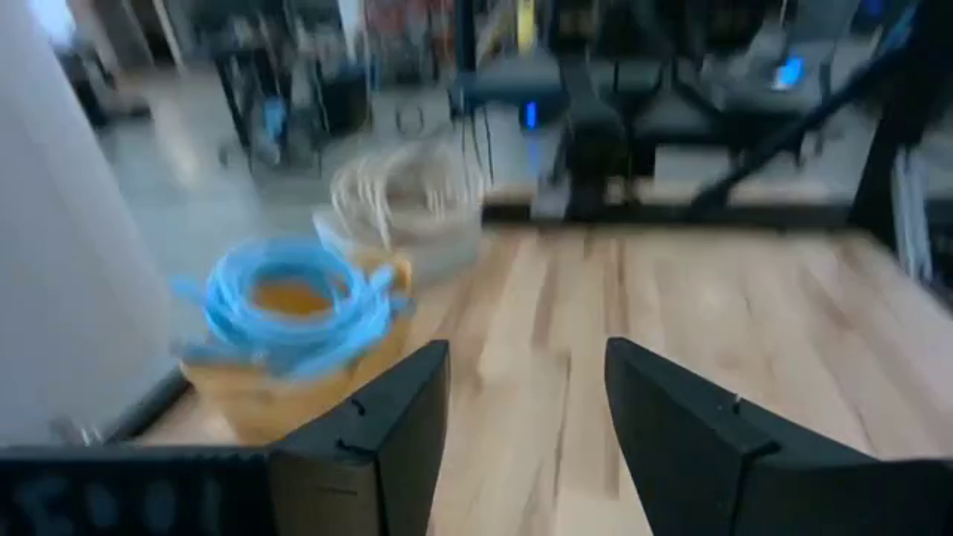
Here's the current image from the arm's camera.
Should the TCP slide left or right to align with the light blue coil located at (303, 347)? Looks like left.
Suppose you drive the end effector forward by 20 inches. Would you still come up short of the light blue coil? (yes/no) no
